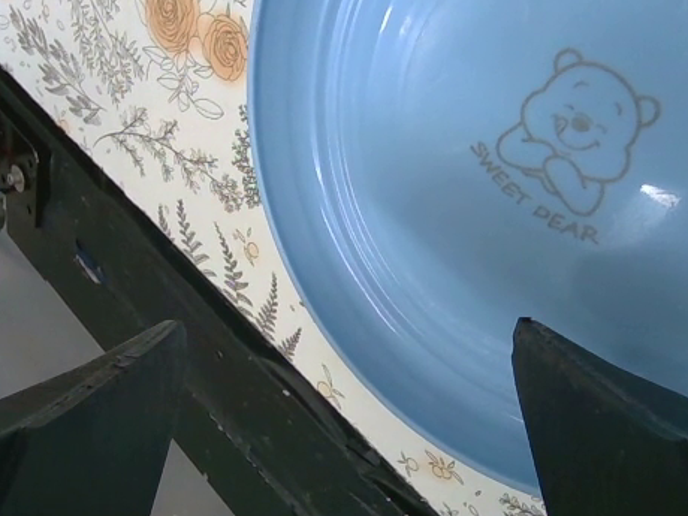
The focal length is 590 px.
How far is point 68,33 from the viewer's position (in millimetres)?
332

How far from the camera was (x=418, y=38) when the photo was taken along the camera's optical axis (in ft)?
0.566

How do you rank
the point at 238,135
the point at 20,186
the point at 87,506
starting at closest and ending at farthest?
the point at 87,506 < the point at 238,135 < the point at 20,186

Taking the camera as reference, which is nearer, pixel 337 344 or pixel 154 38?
pixel 337 344

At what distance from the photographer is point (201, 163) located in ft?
0.934

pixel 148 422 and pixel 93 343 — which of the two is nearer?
pixel 148 422

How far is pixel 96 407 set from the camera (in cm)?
9.7

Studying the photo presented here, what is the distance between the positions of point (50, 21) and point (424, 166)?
27.4 cm

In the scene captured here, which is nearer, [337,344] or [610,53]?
[610,53]

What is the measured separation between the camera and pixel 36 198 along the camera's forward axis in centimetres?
41.1

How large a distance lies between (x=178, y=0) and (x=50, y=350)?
1.139 ft

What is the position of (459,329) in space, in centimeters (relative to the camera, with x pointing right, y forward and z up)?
(3.8, 19.1, -2.3)

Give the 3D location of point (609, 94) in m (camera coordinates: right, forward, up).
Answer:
(0.066, 0.143, 0.040)

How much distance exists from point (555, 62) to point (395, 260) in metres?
0.081

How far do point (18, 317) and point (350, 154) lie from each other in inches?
17.49

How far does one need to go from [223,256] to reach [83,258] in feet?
0.520

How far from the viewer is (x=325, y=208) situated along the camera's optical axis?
206mm

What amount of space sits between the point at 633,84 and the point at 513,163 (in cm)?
3.7

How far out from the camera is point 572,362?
0.109 m

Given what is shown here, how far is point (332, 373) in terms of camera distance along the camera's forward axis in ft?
0.869

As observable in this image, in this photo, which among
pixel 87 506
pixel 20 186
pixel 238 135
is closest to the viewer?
pixel 87 506

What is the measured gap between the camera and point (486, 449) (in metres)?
0.178

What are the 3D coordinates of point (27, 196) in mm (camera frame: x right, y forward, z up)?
(-225, 420, 44)
